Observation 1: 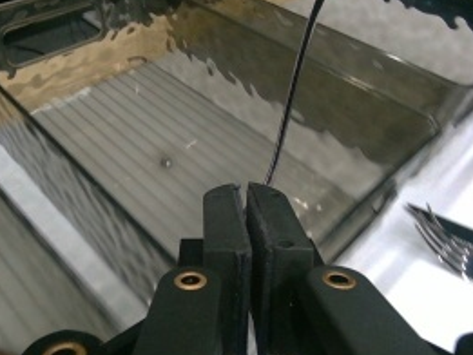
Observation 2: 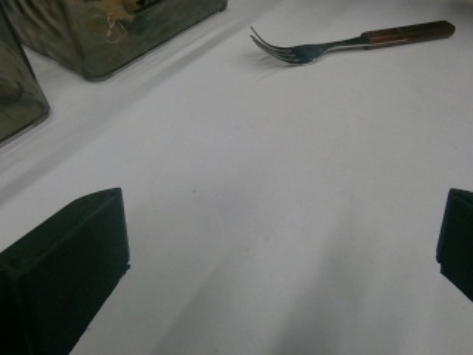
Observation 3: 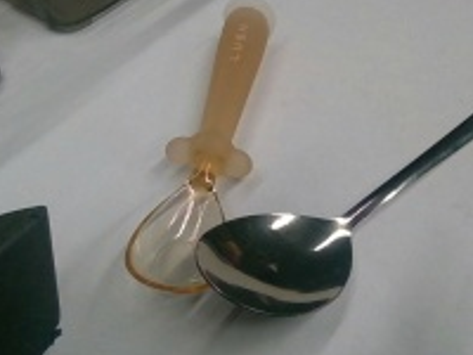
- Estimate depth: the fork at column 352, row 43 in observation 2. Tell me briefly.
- 0.256 m.
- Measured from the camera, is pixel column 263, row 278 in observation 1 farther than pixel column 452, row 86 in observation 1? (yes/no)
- No.
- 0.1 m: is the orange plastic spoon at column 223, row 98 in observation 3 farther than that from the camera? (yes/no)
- Yes.
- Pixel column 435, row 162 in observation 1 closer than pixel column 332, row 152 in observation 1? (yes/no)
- No.
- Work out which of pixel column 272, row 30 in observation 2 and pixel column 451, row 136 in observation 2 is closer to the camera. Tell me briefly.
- Pixel column 451, row 136 in observation 2, it seems.
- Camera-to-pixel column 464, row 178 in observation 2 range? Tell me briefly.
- Approximately 0.178 m.
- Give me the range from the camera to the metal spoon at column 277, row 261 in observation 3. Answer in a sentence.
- I'd say 0.126 m.
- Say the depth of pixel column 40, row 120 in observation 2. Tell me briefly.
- Roughly 0.182 m.
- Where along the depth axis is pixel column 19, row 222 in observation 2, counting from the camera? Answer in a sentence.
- It's roughly 0.144 m from the lens.
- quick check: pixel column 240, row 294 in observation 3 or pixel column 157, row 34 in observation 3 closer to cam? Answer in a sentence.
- Pixel column 240, row 294 in observation 3 is closer.
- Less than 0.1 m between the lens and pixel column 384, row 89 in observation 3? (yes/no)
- No.
